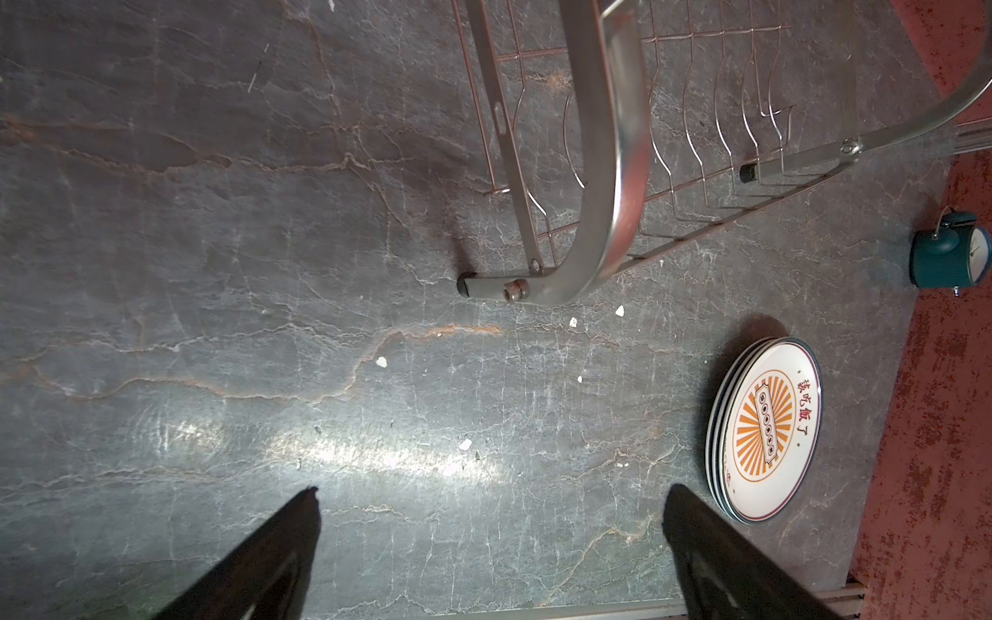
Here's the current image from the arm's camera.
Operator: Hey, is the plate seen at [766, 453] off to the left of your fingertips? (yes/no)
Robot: No
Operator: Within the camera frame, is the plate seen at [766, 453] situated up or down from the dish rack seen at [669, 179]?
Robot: Down
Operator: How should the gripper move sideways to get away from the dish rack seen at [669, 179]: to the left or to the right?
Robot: Left
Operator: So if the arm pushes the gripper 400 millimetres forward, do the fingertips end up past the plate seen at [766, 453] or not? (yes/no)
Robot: Yes
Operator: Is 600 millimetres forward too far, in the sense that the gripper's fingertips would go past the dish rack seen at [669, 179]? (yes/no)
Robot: Yes
